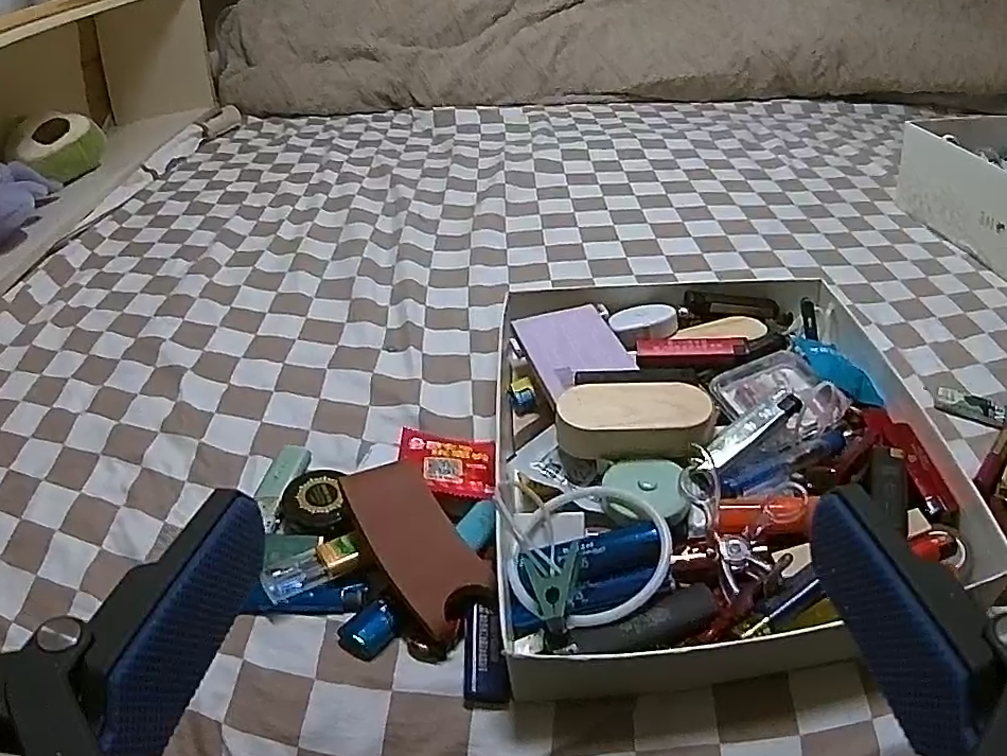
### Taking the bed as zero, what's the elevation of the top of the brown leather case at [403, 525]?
4.1 centimetres

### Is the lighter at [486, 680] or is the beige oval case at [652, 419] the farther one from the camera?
the beige oval case

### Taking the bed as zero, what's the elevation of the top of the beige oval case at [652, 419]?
7.0 centimetres

